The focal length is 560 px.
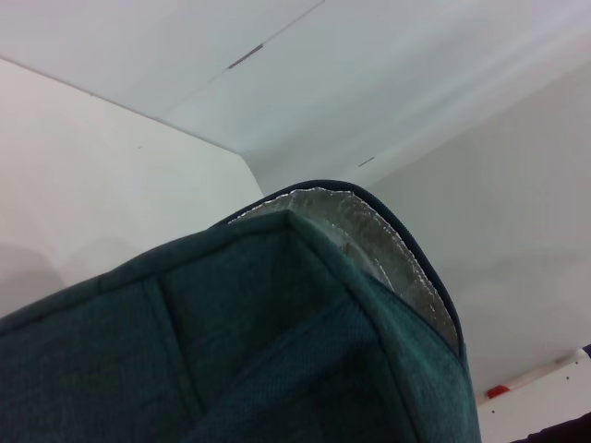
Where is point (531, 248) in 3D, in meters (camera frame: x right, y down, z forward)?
(0.580, 0.059, 1.364)

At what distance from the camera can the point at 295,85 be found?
2.291ft

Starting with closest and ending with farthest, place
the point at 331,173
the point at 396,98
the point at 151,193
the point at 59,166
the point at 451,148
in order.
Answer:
the point at 59,166
the point at 151,193
the point at 396,98
the point at 331,173
the point at 451,148

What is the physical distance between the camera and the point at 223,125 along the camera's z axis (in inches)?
27.90

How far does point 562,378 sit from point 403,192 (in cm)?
60.0

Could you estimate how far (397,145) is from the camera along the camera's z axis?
1.21m

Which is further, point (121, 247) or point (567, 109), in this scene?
point (567, 109)

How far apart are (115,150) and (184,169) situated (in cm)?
12.7

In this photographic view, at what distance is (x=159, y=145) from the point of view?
594 mm

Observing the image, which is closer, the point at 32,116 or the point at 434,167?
the point at 32,116

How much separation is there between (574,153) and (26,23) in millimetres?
1257

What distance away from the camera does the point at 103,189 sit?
447mm

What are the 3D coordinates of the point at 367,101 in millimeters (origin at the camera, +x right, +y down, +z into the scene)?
(120, -190, 873)

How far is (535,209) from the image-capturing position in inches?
53.29

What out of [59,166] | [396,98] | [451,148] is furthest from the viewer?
[451,148]

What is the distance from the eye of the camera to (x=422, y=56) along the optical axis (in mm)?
803

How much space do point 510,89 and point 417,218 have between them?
374mm

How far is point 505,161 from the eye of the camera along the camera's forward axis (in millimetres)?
1361

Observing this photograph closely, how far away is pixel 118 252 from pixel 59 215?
0.06m

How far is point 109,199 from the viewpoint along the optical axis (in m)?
0.45

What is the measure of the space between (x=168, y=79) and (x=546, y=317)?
1.16 m

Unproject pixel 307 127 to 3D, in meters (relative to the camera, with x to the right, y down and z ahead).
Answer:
(0.026, -0.148, 0.858)

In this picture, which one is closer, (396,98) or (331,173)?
(396,98)
